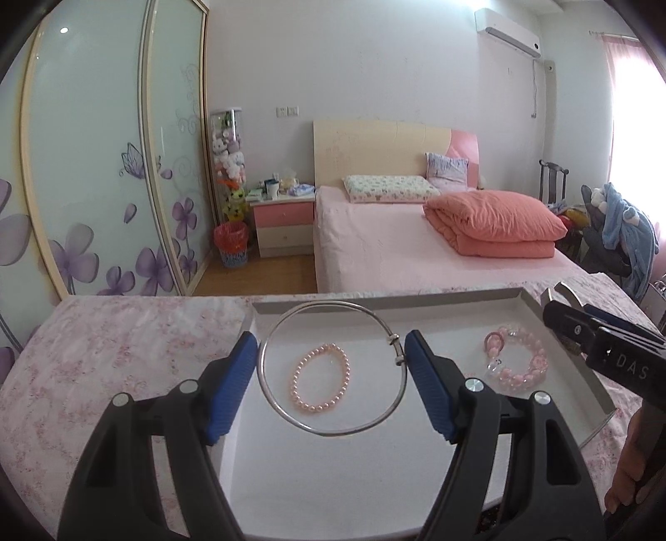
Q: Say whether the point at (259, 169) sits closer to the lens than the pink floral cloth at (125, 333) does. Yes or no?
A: no
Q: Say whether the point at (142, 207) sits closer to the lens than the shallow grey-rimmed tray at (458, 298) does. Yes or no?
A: no
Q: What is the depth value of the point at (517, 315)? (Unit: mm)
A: Estimated at 252 mm.
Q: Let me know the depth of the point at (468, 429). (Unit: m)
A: It's 0.054 m away.
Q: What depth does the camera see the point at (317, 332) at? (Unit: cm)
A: Maybe 24.9 cm.
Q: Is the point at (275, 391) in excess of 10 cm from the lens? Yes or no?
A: yes
